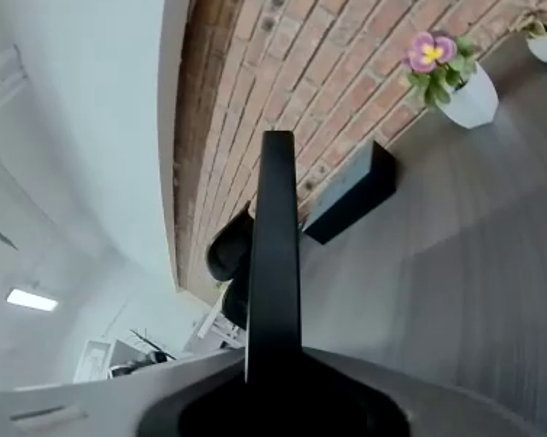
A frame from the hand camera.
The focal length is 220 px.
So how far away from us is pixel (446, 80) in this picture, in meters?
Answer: 0.213 meters.
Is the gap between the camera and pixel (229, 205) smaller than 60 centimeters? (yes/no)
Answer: No.
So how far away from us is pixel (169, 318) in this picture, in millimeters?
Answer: 3488 millimeters.
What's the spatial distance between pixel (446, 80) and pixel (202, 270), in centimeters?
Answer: 246.1 centimeters.
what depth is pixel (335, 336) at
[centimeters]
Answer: 27.6 centimeters.
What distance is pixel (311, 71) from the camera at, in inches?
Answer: 20.3 inches.
